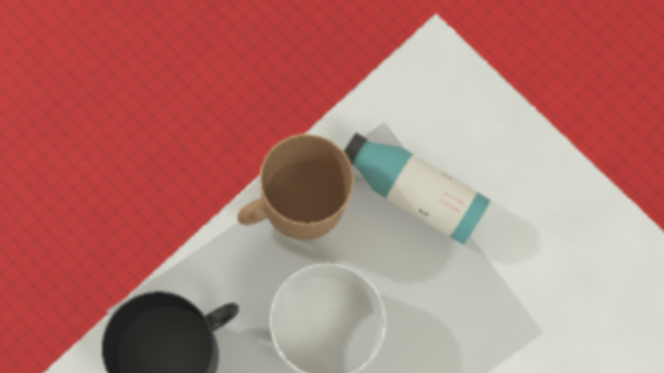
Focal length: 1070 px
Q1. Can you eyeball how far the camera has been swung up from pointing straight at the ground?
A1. Roughly 14°

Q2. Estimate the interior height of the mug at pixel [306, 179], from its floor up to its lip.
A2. Roughly 3.2 in

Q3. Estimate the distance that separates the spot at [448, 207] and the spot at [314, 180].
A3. Roughly 5.3 in

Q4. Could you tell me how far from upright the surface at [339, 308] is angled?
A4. Roughly 90°

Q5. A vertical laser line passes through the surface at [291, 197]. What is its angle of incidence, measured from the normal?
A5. Roughly 0°

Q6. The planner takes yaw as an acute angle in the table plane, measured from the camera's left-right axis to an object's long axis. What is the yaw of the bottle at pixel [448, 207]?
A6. Roughly 31°

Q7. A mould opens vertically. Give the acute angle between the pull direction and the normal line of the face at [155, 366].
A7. Roughly 0°

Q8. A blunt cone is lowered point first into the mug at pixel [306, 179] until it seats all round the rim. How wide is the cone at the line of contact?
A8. Roughly 3.2 in

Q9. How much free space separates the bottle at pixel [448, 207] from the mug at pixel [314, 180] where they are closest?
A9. Roughly 0.3 in

